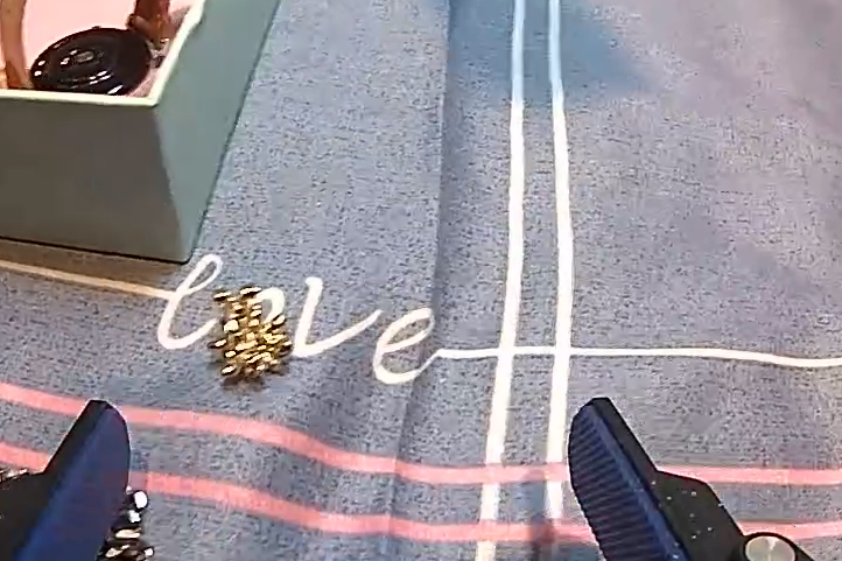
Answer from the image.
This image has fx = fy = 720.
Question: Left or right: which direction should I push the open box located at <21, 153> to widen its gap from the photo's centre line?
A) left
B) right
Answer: A

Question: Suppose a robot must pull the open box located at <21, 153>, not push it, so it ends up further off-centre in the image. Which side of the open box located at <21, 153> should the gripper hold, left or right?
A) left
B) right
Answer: A

